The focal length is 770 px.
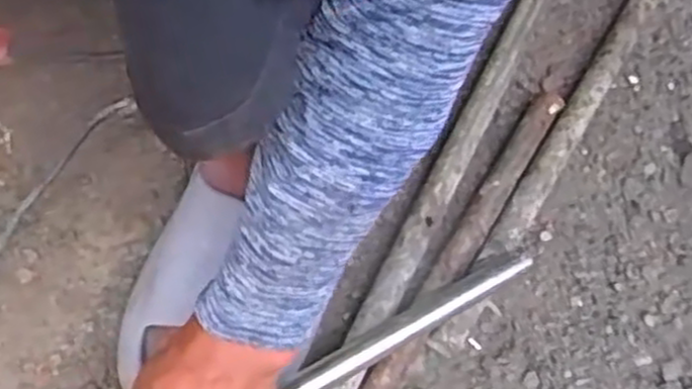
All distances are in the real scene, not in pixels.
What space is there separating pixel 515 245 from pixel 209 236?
213 millimetres

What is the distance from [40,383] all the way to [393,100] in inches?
12.48

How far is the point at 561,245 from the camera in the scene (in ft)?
1.872

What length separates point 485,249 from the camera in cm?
54.8

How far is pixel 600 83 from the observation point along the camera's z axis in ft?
1.949

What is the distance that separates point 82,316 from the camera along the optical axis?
1.669ft

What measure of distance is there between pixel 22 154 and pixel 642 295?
453 mm

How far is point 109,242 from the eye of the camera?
53.1 cm

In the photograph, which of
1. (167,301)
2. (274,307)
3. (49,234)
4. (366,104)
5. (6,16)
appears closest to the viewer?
(366,104)

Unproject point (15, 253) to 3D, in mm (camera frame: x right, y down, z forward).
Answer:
(-225, 40, 515)

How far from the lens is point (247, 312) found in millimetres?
370

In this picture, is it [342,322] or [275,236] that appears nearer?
[275,236]

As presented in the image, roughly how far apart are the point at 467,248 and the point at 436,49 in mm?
252

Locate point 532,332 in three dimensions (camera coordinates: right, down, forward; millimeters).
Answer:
(129, 96, 540)

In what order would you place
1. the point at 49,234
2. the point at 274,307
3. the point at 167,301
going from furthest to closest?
the point at 49,234
the point at 167,301
the point at 274,307

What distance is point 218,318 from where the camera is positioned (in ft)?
1.221

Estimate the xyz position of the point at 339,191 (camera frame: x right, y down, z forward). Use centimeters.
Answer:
(-0.3, -0.1, 34.7)

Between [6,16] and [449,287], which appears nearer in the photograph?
[449,287]

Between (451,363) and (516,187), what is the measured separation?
13.5 centimetres

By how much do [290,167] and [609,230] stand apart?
317 mm

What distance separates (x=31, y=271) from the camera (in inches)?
20.17

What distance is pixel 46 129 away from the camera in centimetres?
55.6

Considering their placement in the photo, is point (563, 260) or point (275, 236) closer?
point (275, 236)
